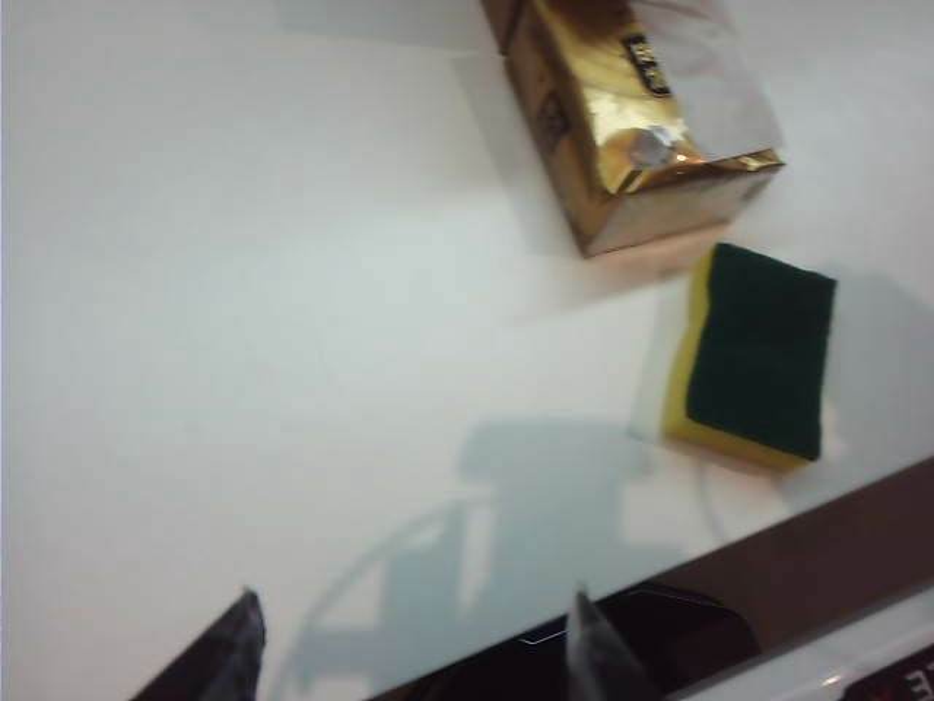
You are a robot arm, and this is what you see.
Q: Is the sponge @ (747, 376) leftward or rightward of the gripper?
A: right
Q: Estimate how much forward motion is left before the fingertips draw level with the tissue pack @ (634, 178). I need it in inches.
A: 10.1 inches
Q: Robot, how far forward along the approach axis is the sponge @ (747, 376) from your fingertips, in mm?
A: 216 millimeters
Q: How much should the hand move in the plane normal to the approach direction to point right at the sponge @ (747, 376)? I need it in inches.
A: right by 5.5 inches; down by 3.5 inches
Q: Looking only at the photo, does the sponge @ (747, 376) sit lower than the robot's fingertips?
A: no
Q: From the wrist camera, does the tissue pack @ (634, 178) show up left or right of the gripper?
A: right
